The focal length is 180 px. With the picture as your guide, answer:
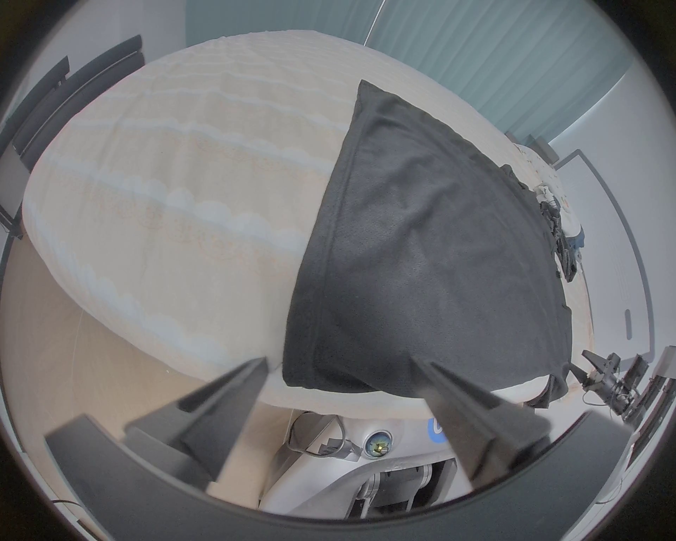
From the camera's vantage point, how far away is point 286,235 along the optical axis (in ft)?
0.37

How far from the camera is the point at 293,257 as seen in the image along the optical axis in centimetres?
10.9

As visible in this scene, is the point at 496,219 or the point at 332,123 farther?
the point at 496,219

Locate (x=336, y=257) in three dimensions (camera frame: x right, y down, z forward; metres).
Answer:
(-0.001, -0.008, 0.113)

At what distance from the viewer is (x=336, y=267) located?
0.363 ft

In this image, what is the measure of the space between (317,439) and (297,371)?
25.4 cm

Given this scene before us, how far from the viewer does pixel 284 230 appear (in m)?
0.11

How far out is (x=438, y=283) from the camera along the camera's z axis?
0.433 ft

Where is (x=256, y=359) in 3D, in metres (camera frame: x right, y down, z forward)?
(-0.043, 0.047, 0.087)

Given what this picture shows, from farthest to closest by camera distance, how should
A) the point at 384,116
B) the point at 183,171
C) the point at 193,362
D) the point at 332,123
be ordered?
the point at 384,116 → the point at 332,123 → the point at 183,171 → the point at 193,362

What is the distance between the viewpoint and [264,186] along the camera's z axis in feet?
0.39

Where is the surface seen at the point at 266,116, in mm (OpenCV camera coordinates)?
(-72, -157, 145)

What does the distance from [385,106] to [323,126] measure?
5.50 inches

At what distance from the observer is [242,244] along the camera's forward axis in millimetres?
101

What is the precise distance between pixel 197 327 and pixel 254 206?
0.08m

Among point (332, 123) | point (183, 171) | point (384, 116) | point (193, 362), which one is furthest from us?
point (384, 116)

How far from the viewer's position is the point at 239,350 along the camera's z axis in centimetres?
8.7

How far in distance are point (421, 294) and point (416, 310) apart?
0.040ft

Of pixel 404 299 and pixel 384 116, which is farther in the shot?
pixel 384 116

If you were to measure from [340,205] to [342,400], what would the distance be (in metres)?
0.13

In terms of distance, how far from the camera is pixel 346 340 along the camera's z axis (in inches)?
4.00
